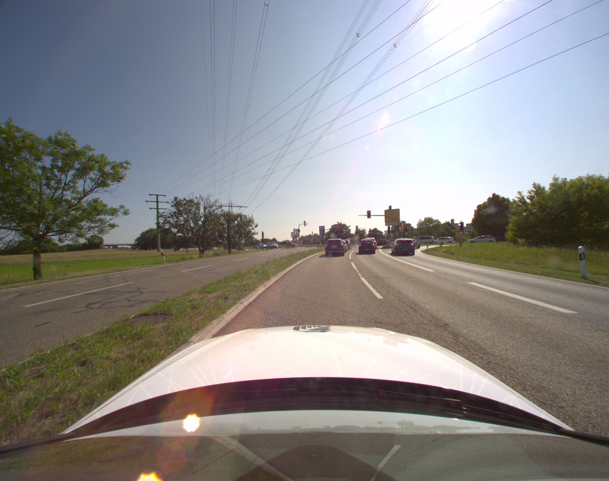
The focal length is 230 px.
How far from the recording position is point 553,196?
2191cm

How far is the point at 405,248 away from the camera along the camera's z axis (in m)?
20.2

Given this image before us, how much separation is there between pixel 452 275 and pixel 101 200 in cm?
1814

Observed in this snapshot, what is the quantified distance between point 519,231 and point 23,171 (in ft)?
129

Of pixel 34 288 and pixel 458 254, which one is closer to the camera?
pixel 34 288

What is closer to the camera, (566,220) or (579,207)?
(579,207)

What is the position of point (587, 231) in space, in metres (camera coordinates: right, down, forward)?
(25.25, -0.70, 20.64)

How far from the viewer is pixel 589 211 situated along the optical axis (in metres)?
21.4

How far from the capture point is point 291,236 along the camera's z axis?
167 feet

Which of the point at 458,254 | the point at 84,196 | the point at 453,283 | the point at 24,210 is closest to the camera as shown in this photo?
the point at 453,283

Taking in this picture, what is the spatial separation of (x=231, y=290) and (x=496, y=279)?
9.00 m

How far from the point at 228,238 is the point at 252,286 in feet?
84.9

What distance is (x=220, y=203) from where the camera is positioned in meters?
23.3

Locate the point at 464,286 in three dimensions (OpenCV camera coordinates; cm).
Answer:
(480, 144, 703)

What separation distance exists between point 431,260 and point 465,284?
8.23 metres

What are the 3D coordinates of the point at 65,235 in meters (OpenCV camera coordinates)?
(-13.10, -0.21, 12.26)

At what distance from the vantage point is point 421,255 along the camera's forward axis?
64.7 ft

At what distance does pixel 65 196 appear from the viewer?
12196 mm

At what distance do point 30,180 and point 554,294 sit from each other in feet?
61.0

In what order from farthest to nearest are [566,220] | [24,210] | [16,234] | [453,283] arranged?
[566,220] → [16,234] → [24,210] → [453,283]

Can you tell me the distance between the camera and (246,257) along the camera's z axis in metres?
20.6

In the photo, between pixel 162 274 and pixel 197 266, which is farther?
pixel 197 266

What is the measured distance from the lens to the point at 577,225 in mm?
23841
